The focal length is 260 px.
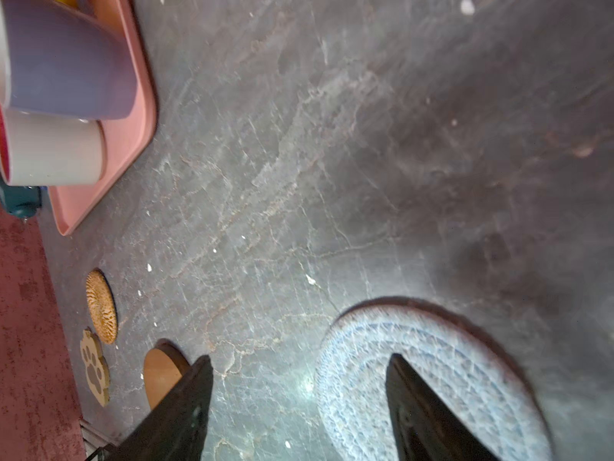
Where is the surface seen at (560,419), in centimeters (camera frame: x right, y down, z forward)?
(9.7, 6.8, 10.6)

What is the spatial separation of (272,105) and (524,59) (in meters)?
0.120

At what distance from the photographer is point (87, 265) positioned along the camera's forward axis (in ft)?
1.349

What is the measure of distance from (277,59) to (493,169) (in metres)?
0.127

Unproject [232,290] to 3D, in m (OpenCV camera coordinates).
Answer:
(-0.061, 0.045, 0.207)

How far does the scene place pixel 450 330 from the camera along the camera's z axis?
122 mm

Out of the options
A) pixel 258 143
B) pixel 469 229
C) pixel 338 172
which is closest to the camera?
pixel 469 229

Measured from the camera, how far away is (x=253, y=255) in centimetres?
18.8

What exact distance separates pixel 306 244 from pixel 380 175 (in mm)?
58

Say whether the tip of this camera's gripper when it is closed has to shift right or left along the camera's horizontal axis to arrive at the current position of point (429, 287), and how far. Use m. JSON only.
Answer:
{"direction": "right", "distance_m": 0.062}

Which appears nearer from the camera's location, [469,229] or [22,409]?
[469,229]

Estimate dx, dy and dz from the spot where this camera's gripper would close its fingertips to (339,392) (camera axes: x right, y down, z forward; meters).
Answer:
(0.024, 0.045, 0.067)

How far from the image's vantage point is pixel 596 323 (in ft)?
0.315

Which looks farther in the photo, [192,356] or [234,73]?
[192,356]

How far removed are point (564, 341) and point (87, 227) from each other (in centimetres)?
52.2

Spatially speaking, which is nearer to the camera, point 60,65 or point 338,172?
point 338,172

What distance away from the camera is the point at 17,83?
0.178 meters

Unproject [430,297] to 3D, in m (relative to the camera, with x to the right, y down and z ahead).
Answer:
(0.058, 0.029, 0.125)

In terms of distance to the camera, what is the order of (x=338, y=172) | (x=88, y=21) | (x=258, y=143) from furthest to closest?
(x=88, y=21)
(x=258, y=143)
(x=338, y=172)

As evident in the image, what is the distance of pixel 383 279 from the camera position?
0.136 metres

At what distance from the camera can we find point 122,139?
0.896ft

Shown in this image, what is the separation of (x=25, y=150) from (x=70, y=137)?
40 millimetres

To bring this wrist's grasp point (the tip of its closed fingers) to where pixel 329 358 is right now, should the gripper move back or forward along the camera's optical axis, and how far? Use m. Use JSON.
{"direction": "forward", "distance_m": 0.067}

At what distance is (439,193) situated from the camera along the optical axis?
0.381 feet

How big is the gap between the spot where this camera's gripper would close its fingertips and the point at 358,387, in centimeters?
7.7

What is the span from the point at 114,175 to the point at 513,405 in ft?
1.183

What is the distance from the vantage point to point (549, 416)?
10.7 centimetres
